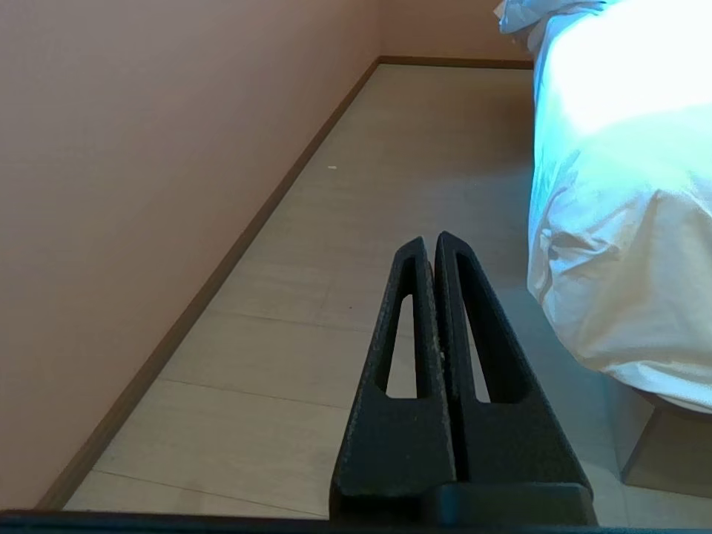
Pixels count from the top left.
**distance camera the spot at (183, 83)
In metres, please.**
About 1.006 metres.

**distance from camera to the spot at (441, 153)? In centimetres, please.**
About 174.7 centimetres.

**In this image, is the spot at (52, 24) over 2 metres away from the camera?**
No.

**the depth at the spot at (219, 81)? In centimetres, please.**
The spot at (219, 81) sits about 113.0 centimetres away.

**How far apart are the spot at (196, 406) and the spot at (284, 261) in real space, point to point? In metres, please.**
Roughly 0.457 metres in a straight line.

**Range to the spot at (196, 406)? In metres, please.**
The camera is 0.927 metres from the spot at (196, 406).

